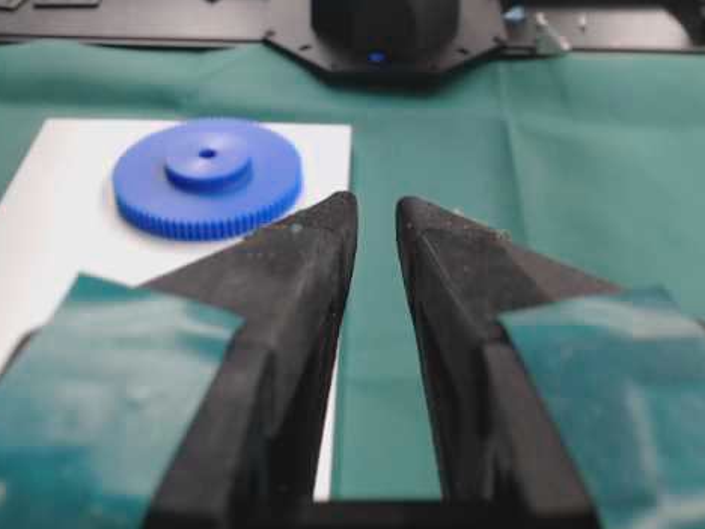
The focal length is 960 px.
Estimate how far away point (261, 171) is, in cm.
58.9
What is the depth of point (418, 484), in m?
0.455
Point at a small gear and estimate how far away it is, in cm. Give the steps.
Location: (208, 180)
Edge pixels: (113, 187), (299, 171)
Size in pixels = √((299 - 113)² + (187 - 171)²) = 187 px
Actual size ≈ 11.3 cm
Depth = focal length × actual size / size in pixels = 960 × 11.3 / 187 = 58.0 cm
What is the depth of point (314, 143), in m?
0.639
